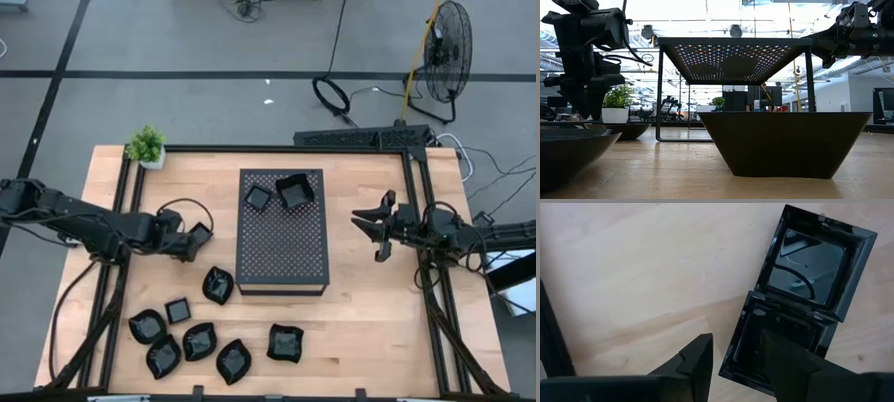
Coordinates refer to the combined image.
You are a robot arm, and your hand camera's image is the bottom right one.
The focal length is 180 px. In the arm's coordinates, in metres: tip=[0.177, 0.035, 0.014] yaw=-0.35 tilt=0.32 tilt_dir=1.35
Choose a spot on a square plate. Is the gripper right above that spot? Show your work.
Square plate: pixel (753, 336)
Where the gripper would land: (733, 330)
Offset right in the picture ≈ 0.015 m
Offset up in the picture ≈ -0.005 m
Picture right, in the arm's axes = (cos(yaw), sin(yaw)) = (cos(-0.35), sin(-0.35)) = (0.939, -0.343)
Picture up, in the arm's axes = (-sin(yaw), cos(yaw)) = (0.343, 0.939)
Move = offset right × picture right + offset up × picture up = 0.015 × (0.939, -0.343) + (-0.005) × (0.343, 0.939) = (0.012, -0.010) m
New position = tip + move = (0.177, 0.035) + (0.012, -0.010) = (0.189, 0.025) m
Length of the move = √(0.012² + (-0.010)²) = 0.016 m
Lined up (within 0.02 m)? 0.016 < 0.02, so yes
